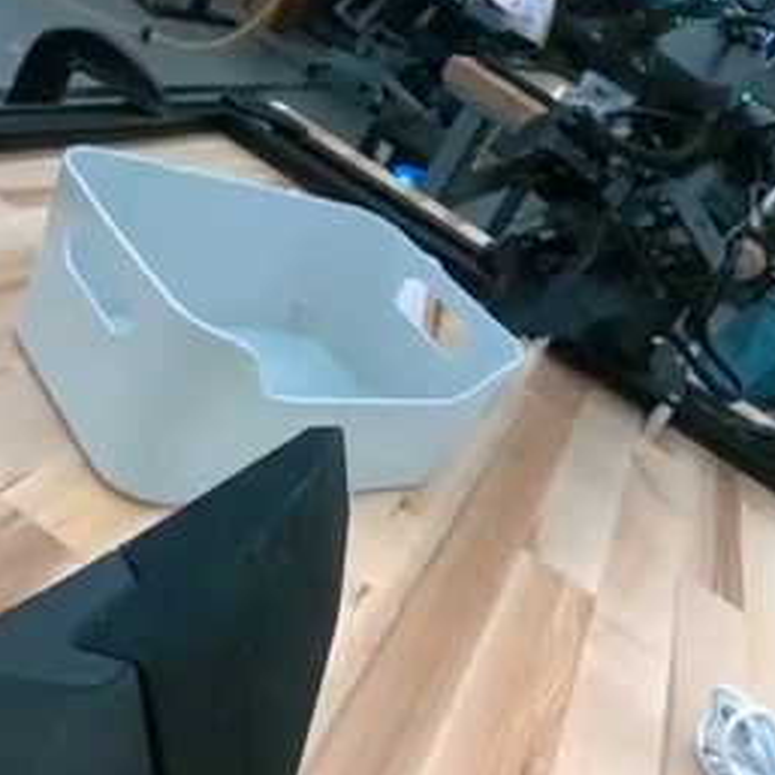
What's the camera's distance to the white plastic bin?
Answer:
Approximately 33.7 cm.
